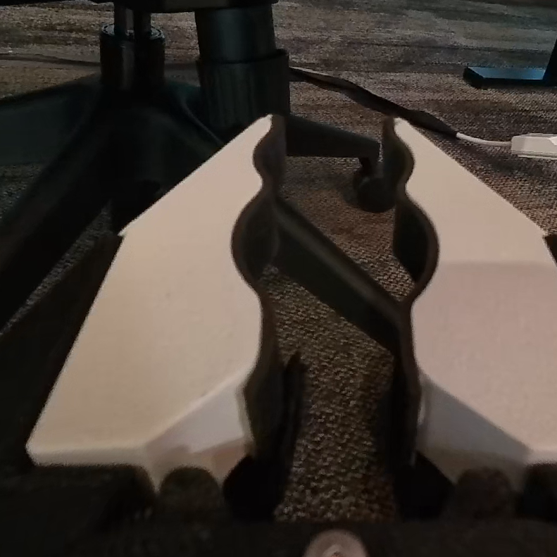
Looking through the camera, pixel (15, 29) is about 117 cm away.
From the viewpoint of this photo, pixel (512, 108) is 117 cm away.
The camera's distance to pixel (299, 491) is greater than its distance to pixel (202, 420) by 38 cm.
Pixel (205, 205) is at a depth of 10 cm.
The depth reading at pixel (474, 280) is 8 cm.
